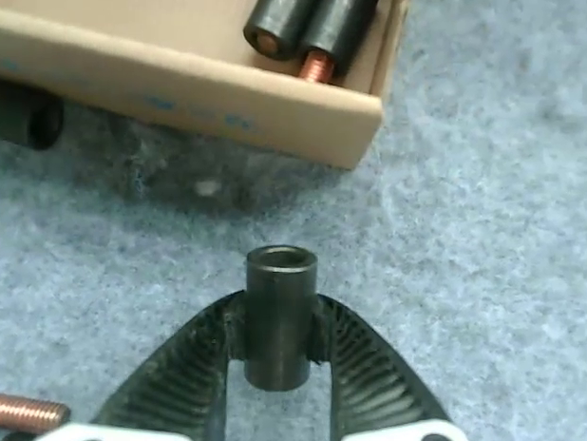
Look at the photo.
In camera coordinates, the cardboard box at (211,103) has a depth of 4.5 inches.
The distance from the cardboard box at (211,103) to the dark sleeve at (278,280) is 2.0 inches.
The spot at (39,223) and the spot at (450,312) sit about 5.5 inches from each other.
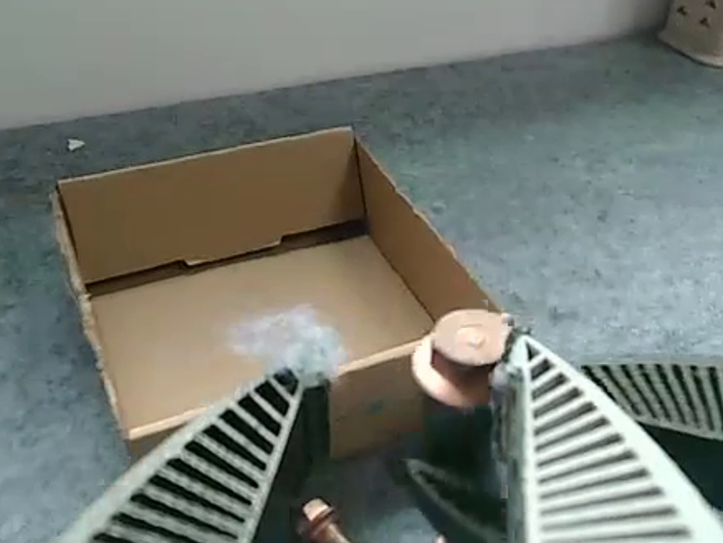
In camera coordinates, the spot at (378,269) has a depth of 15.3 inches.
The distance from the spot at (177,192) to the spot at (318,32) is 8.4 inches.
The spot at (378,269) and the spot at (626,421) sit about 11.5 inches from each other.
